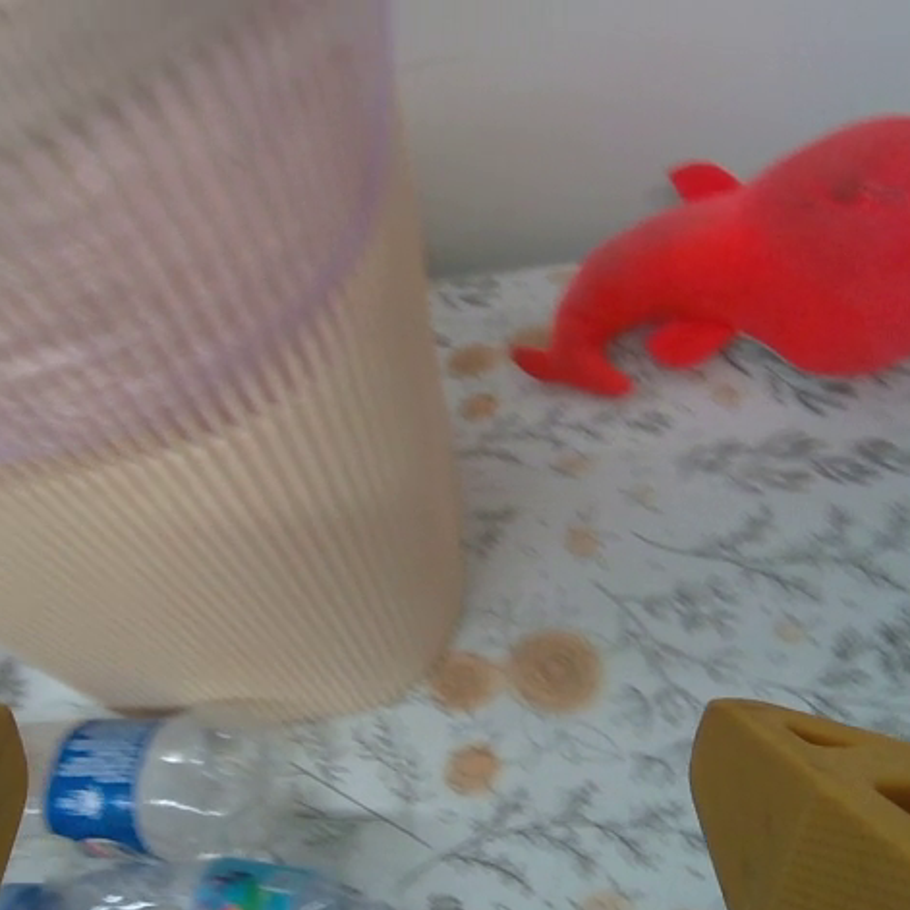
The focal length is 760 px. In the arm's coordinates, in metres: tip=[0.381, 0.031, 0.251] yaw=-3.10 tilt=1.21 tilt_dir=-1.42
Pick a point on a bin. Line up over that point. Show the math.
Bin: at (120, 426)
Where the gripper would land: below the picture
Error right in the picture ≈ -0.056 m
Error up in the picture ≈ 0.078 m
Picture right, in the arm's axes = (cos(yaw), sin(yaw)) = (cos(-3.10), sin(-3.10)) = (-0.999, -0.042)
Picture up, in the arm's axes = (-sin(yaw), cos(yaw)) = (0.042, -0.999)
Move = error right × picture right + error up × picture up = -0.056 × (-0.999, -0.042) + 0.078 × (0.042, -0.999) = (0.059, -0.076) m
New position = tip + move = (0.381, 0.031) + (0.059, -0.076) = (0.440, -0.045) m
Distance to move = √(0.059² + (-0.076)²) = 0.096 m
Lined up before the move (within 0.02 m)? 0.096 ≥ 0.02, so no
